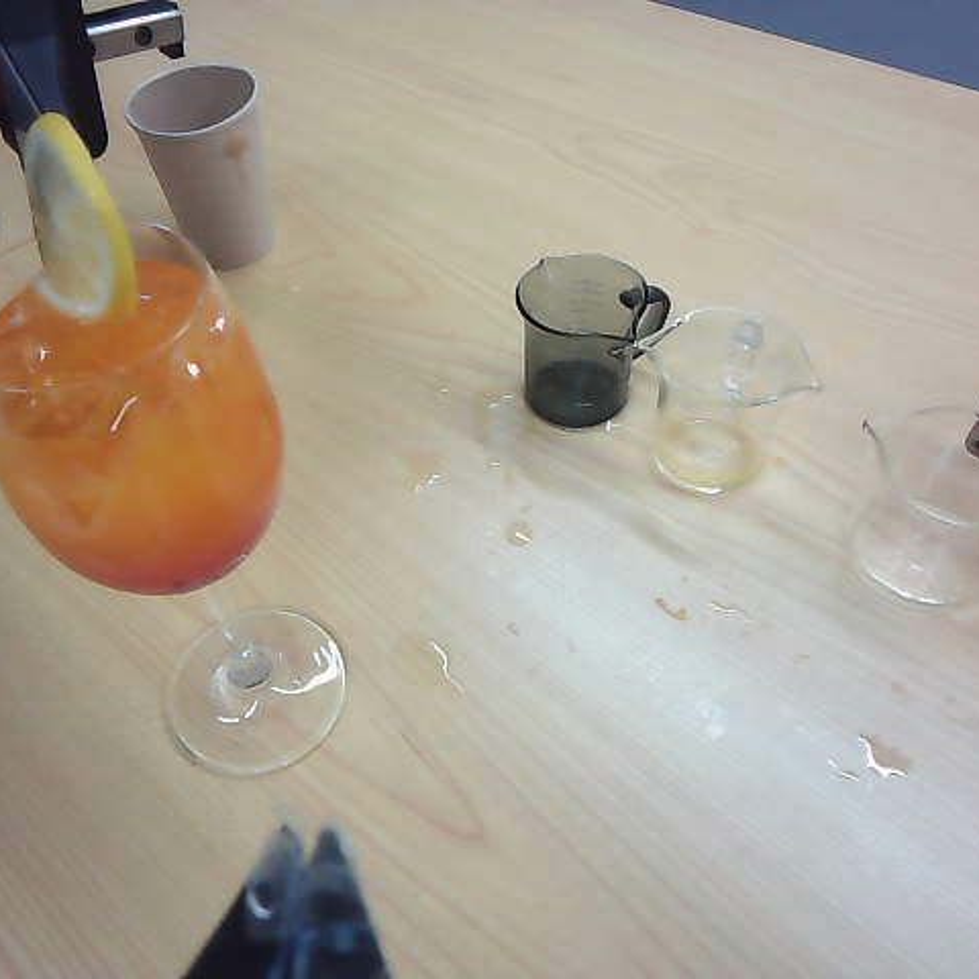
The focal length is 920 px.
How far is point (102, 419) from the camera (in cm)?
21.1
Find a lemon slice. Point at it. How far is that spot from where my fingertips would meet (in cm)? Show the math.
Where the fingertips would meet: pixel (310, 847), depth ≈ 9.6 cm
Lemon slice: pixel (88, 280), depth ≈ 23.4 cm
Ahead = object depth − fingertip depth = 23.4 − 9.6 = 13.8 cm
Right of the fingertips ≈ -6.9 cm
Down from the fingertips ≈ -8.9 cm
Total distance = √(ahead² + right² + down²) = √(13.8² + (-6.9)² + (-8.9)²) = 17.8 cm
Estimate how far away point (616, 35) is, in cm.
70.2
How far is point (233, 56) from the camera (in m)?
0.74
